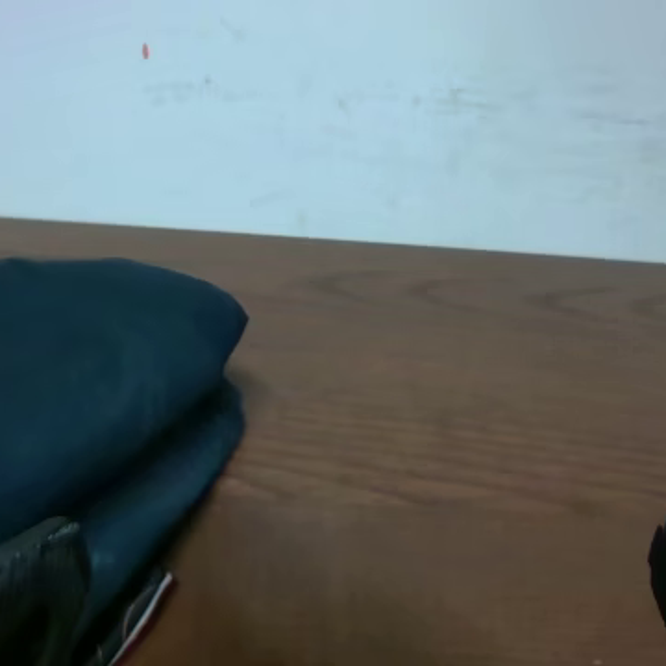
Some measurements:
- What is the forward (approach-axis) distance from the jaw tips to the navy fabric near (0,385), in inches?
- About 4.6 inches.
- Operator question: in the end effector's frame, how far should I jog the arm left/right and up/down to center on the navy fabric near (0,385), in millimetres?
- Left 136 millimetres, then down 42 millimetres.
